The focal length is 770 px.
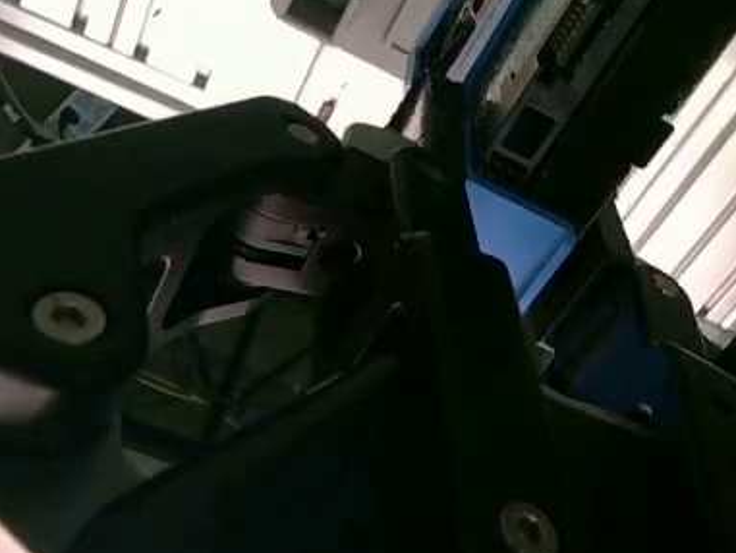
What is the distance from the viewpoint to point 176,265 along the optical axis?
0.098 metres

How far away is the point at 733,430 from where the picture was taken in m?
0.088

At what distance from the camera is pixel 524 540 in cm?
6.5

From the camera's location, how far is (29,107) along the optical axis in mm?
1459

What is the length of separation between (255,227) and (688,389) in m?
0.060

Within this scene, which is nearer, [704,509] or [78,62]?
[704,509]

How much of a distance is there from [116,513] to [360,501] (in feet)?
0.066

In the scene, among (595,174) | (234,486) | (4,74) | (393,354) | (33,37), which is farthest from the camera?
(4,74)

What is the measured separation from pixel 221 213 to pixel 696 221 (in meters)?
0.490

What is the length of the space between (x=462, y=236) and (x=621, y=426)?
0.101 feet

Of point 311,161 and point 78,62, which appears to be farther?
point 78,62

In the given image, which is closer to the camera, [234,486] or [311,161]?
[234,486]

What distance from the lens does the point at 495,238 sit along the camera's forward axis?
123 millimetres

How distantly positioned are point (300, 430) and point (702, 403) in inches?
1.92

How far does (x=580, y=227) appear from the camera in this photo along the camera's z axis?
12.5 cm

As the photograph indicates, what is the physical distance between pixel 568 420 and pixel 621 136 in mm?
52

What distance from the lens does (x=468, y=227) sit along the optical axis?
0.103 metres

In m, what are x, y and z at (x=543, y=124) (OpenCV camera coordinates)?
(0.028, -0.024, 0.120)

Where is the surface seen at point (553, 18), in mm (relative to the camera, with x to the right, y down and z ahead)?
(30, -41, 118)

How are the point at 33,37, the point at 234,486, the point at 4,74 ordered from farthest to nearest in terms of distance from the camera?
1. the point at 4,74
2. the point at 33,37
3. the point at 234,486

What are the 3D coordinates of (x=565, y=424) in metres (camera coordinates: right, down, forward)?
(0.022, 0.017, 0.086)

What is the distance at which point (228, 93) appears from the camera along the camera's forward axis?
1.656 feet

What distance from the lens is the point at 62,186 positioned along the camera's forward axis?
84 millimetres
